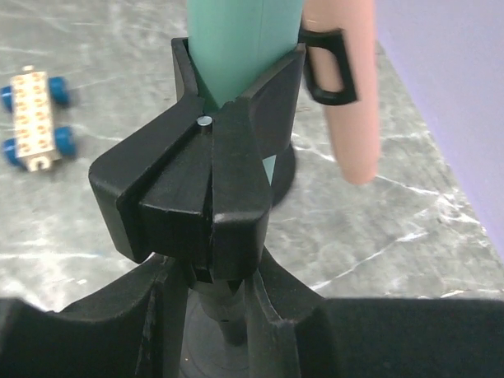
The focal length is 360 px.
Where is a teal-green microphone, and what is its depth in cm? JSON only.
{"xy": [240, 41], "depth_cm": 10.3}
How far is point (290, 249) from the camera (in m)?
0.334
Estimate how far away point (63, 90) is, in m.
0.367
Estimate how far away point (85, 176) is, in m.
0.355
